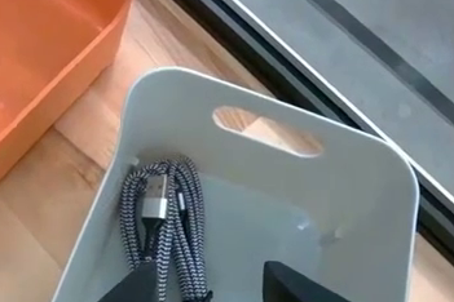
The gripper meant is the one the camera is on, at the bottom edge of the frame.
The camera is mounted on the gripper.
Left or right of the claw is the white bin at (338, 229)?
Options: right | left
right
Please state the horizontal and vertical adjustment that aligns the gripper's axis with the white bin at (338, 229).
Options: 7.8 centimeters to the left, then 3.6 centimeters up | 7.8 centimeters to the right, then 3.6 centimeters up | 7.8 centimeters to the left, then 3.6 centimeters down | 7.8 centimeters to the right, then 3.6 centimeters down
7.8 centimeters to the right, then 3.6 centimeters down
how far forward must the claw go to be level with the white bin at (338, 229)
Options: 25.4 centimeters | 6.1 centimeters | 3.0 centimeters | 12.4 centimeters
12.4 centimeters
